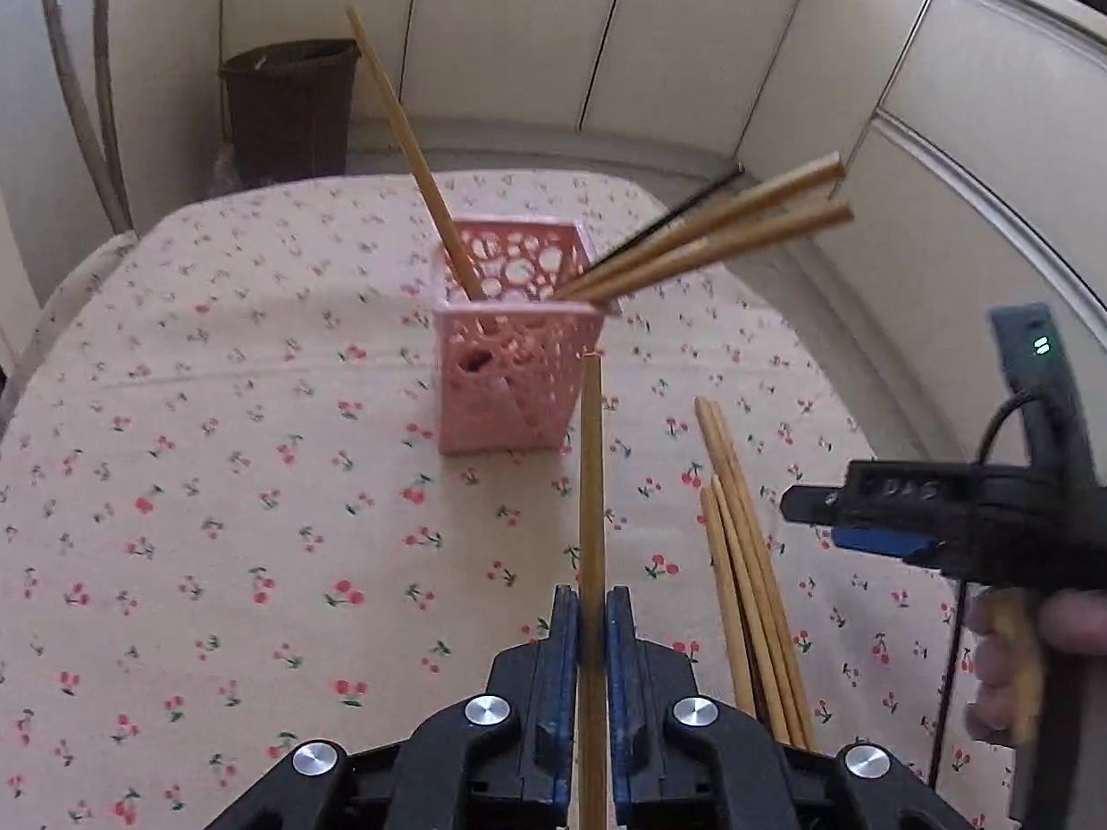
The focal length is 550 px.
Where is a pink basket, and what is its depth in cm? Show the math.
Location: (507, 352)
Edge pixels: (437, 337), (599, 331)
Size in pixels = sqrt((599 - 437)**2 + (337 - 331)**2) = 162 px
Real size ~ 6.9 cm
Distance = focal length * real size / size in pixels = 550 * 6.9 / 162 = 23.4 cm
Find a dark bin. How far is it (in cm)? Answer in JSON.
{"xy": [289, 94], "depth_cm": 61.2}
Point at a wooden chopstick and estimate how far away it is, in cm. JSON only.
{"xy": [468, 280], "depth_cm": 23.8}
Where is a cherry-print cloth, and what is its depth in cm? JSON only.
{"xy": [230, 554], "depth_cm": 21.8}
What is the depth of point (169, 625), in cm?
18.8
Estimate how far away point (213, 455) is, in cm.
24.4
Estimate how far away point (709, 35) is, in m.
0.907
